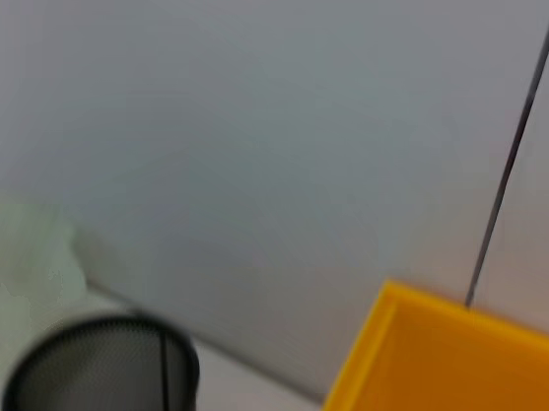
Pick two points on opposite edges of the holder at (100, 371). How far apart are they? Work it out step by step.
True size: about 8.0 cm
Opposite edges: (15, 368), (199, 368)
Size in the image = 199 - 15 = 184 px
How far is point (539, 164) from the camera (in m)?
0.259
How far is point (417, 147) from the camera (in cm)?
28.1
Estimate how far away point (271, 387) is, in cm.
39.6
